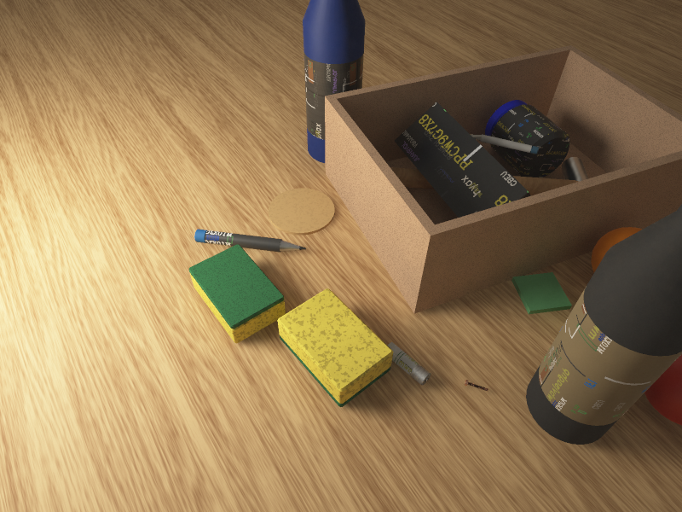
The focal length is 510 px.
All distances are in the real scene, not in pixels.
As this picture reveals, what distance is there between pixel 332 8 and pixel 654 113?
0.413m

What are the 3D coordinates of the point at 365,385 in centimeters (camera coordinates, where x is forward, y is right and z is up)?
(48.0, 2.3, -12.2)

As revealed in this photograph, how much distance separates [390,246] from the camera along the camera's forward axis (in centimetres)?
55.7

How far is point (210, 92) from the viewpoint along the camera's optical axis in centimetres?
85.2

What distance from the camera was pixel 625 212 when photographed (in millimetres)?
581

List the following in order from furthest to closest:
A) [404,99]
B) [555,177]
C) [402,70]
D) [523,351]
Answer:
1. [402,70]
2. [555,177]
3. [404,99]
4. [523,351]

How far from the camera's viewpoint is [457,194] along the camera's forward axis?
22.92 inches

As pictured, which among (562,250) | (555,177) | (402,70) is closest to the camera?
(562,250)

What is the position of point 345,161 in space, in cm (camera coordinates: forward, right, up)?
(61.7, 0.6, 11.5)

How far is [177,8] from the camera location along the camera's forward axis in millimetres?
1079

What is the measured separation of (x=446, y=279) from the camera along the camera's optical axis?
0.526 meters

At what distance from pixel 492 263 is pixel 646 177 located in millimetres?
190

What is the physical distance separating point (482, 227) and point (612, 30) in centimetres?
82.3

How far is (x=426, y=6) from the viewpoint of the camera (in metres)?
1.108

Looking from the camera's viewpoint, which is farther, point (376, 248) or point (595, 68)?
point (595, 68)

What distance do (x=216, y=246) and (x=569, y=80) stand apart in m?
0.551

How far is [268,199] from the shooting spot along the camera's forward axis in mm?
672

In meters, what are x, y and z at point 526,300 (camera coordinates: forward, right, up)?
(0.555, 0.203, -0.049)

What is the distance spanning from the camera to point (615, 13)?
1099 millimetres

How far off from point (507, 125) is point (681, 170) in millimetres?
211

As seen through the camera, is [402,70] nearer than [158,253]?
No

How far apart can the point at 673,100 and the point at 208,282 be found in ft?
2.718
